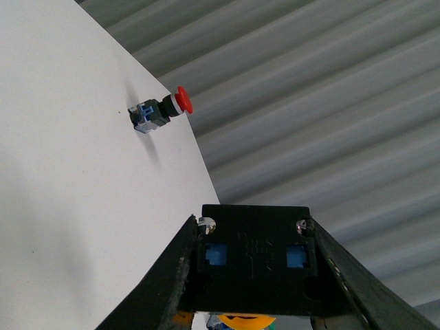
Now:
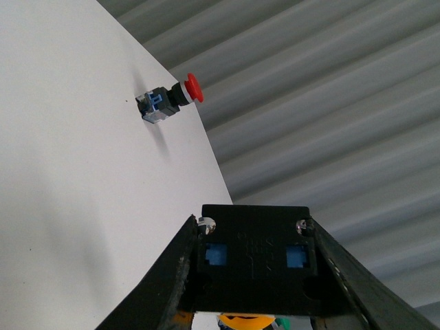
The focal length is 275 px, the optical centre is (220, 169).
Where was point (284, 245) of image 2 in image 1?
on the gripper
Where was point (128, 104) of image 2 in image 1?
[121, 115]
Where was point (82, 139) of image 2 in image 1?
[78, 150]
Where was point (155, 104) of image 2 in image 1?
[147, 115]
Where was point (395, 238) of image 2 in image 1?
[379, 242]
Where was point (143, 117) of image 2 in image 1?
[135, 128]
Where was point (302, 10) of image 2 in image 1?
[288, 23]
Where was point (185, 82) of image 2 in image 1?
[176, 94]
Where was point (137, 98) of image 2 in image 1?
[129, 109]
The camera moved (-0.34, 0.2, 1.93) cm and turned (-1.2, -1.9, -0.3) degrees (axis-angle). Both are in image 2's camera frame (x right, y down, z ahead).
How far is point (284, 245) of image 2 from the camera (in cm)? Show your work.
In image 1: it moves with the camera, so can't triangulate
Depth ≈ 7.6 cm
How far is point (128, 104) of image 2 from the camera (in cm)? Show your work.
In image 1: (121, 115)
Lens distortion: small
Corrected for the turn = (121, 115) rotated by (1.2, 1.9, 0.3) degrees = (131, 109)
Shift in y = 109 - 104 = 5 px, too small to triangulate
Depth ≈ 32.3 cm
